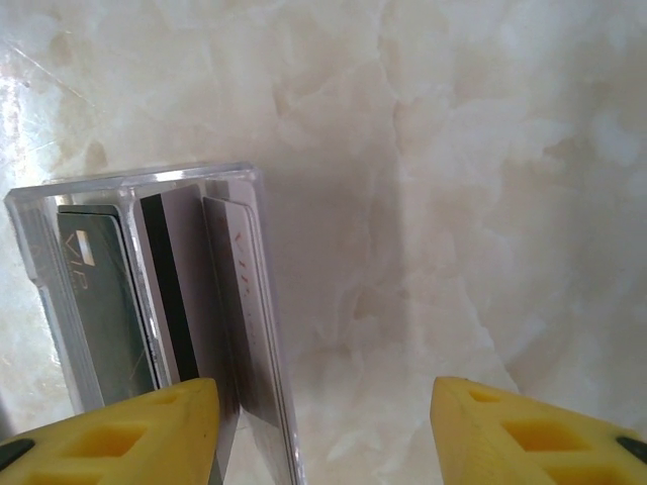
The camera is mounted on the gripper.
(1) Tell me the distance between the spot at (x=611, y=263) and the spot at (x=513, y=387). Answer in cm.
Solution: Straight line: 7.0 cm.
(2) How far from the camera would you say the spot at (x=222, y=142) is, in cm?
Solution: The spot at (x=222, y=142) sits about 14.6 cm away.
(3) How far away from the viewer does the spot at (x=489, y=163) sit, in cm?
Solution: Around 15.8 cm.
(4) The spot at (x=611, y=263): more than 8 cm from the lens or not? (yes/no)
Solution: Yes
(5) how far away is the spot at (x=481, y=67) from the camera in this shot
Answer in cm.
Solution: The depth is 14.9 cm.
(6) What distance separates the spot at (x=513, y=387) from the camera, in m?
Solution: It's 0.182 m away.
